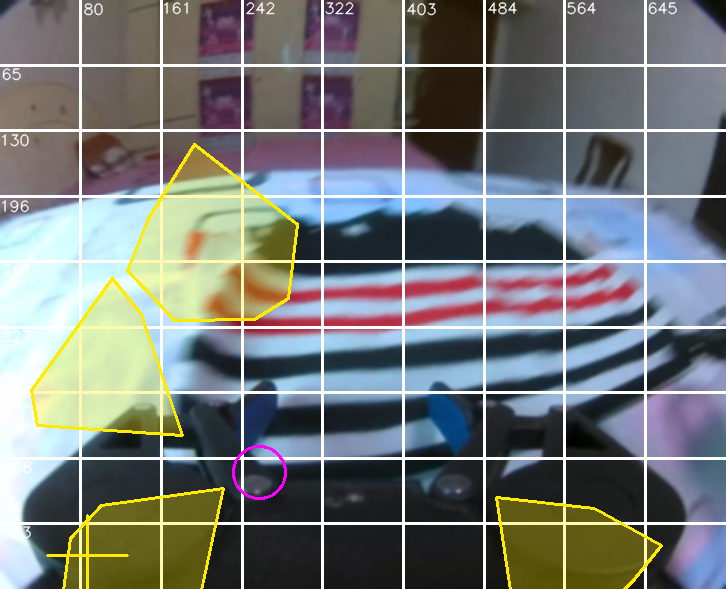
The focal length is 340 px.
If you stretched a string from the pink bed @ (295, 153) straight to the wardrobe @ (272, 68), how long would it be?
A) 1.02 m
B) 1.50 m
A
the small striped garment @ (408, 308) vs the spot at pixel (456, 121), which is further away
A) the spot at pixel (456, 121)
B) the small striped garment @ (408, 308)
A
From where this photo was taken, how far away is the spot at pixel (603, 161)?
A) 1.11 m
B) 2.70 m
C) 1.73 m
C
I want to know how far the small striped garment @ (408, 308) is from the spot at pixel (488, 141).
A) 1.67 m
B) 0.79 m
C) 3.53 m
C
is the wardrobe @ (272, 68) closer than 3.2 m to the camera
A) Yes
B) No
A
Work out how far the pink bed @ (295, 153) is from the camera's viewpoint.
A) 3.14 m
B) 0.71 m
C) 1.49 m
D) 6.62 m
C
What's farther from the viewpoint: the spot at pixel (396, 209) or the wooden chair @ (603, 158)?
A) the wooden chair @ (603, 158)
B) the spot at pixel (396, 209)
A
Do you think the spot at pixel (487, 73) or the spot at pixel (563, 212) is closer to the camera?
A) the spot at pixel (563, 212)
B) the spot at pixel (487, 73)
A
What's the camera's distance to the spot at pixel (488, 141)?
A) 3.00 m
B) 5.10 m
A
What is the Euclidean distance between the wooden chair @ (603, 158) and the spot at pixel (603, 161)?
0.02 m
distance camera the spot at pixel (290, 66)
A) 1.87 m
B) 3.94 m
A
